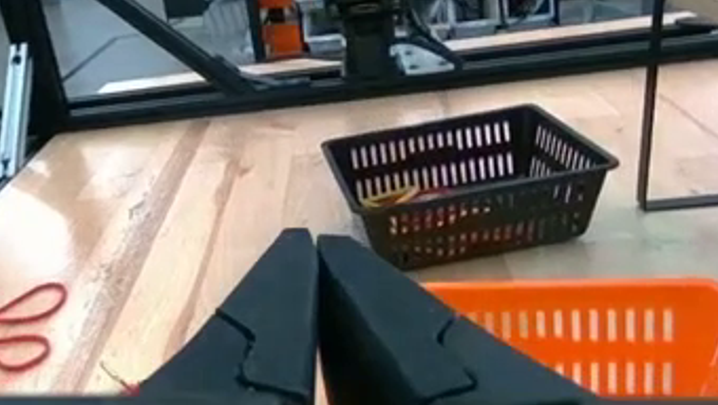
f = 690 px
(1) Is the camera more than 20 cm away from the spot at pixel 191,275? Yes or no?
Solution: Yes
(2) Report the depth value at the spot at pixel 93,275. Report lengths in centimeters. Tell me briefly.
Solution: The distance from the camera to the spot at pixel 93,275 is 47.0 cm.
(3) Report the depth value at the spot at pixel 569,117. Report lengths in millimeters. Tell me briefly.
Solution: From the lens, the spot at pixel 569,117 is about 628 mm away.
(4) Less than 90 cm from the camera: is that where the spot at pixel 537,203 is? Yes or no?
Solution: Yes
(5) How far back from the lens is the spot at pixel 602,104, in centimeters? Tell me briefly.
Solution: From the lens, the spot at pixel 602,104 is about 64.2 cm away.
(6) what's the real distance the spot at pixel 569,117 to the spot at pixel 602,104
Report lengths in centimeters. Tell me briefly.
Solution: Going straight from the spot at pixel 569,117 to the spot at pixel 602,104 covers 3.8 cm.
